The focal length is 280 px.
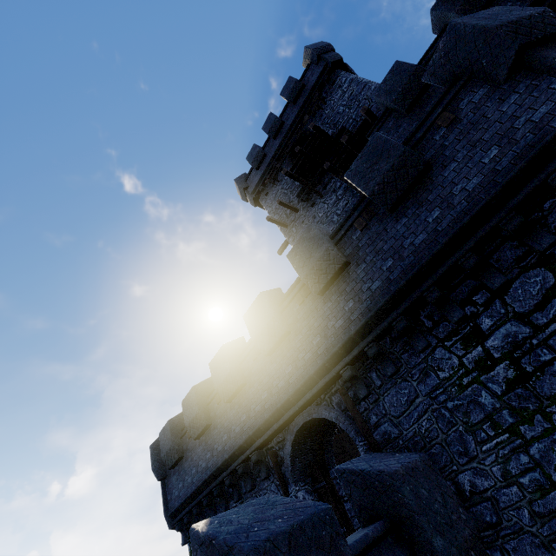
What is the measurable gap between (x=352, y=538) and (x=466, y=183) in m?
6.96

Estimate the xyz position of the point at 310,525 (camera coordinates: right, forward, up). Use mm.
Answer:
(384, 3277, -2914)

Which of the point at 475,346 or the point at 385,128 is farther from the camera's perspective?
the point at 385,128

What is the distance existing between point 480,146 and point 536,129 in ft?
2.84

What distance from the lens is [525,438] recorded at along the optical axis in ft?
16.2

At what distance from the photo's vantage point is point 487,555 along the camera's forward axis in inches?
198

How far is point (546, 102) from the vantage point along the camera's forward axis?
5160mm

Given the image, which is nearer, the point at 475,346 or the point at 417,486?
the point at 417,486

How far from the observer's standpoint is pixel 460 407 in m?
5.71

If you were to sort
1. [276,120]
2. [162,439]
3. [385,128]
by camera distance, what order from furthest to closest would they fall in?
[276,120], [162,439], [385,128]

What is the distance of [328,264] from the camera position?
7.93m

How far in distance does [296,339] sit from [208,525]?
18.6 feet

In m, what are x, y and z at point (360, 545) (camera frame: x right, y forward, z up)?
(1.17, 3.98, -3.82)

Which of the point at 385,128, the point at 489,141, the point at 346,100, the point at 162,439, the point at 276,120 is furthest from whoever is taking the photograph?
the point at 276,120

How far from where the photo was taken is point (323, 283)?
8.06 m

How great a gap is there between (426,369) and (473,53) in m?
7.00

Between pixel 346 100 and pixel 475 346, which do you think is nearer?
pixel 475 346

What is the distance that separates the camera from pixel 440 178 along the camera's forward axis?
6.36 meters

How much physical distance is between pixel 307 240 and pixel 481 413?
5829mm

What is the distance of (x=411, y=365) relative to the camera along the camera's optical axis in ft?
21.6

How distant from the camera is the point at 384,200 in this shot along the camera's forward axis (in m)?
6.96

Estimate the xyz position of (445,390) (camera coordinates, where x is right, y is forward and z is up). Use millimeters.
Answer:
(3595, 5977, -2419)

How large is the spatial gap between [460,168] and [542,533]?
6783mm
